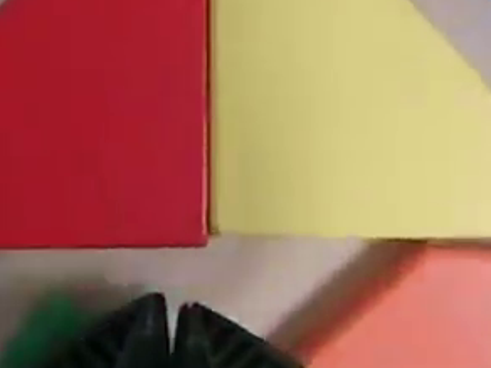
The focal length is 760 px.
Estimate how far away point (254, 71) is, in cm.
12.0
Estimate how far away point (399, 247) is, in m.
0.13
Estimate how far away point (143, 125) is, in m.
0.12
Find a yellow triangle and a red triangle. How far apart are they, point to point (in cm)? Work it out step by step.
Yellow triangle: pixel (355, 126), depth ≈ 12.2 cm
Red triangle: pixel (59, 128), depth ≈ 12.0 cm
Offset in the image plane ≈ 4.7 cm
Depth offset = 12.2 - 12.0 = 0.2 cm
Total distance = √(offset in the image plane² + depth offset²) = √(4.7² + 0.2²) = 4.7 cm
